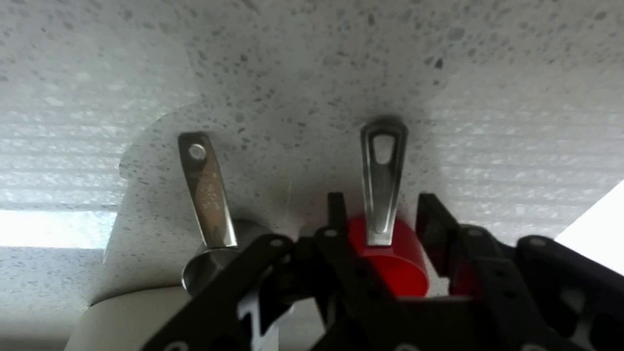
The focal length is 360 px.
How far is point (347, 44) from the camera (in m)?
0.12
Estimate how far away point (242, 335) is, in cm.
8.3
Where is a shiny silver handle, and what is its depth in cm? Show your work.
Pixel: (382, 156)
Endpoints: (362, 181), (399, 181)
Span in the image = 399 - 362 = 37 px
Actual span ≈ 1.7 cm
Depth = focal length * actual span / span in the image = 360 * 1.7 / 37 = 16.5 cm
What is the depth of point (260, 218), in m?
0.22
